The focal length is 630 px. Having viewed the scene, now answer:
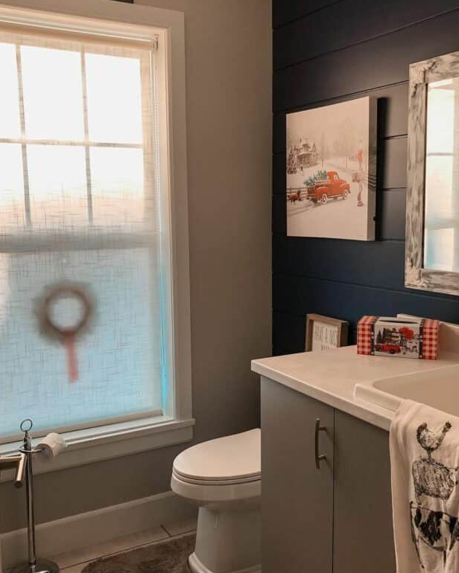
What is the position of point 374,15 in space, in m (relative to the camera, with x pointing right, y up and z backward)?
(0.52, 0.97, -2.25)

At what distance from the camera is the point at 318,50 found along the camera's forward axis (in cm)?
256

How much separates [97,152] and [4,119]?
0.37 meters

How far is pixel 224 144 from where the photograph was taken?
2.78 metres

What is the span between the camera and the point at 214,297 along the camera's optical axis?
2830 millimetres

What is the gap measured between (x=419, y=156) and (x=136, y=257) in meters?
1.24

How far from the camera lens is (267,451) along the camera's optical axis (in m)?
1.97

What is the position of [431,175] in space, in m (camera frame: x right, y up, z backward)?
(0.66, 0.37, -2.05)

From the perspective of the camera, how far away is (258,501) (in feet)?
7.34

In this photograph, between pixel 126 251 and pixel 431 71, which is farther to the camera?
pixel 126 251

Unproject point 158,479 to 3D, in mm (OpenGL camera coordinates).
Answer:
(-316, -860, -2783)

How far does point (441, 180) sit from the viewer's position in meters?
2.01

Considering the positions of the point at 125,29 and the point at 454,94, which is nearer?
the point at 454,94

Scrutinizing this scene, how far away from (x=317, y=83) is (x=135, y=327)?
1.28m

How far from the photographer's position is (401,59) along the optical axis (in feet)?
7.04

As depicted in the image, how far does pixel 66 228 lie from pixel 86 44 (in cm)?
74

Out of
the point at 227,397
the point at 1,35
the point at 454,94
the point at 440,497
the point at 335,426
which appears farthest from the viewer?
the point at 227,397

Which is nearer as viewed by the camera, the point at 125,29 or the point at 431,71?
the point at 431,71

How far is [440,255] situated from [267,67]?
132 centimetres

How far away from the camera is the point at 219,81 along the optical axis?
2.74 m

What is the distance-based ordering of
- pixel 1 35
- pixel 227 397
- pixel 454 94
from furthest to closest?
1. pixel 227 397
2. pixel 1 35
3. pixel 454 94

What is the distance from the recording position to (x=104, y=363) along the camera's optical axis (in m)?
2.66

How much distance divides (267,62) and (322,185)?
0.71 metres
